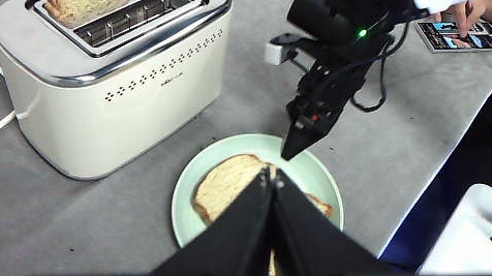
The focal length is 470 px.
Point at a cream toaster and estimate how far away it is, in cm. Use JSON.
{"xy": [119, 89], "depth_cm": 47.1}
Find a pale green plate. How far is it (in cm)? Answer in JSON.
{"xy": [317, 174], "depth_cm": 59.9}
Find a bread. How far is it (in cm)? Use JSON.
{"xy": [225, 183], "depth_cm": 56.1}
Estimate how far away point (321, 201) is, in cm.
58.0
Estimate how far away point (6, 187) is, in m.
0.536
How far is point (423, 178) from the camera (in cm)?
64.8
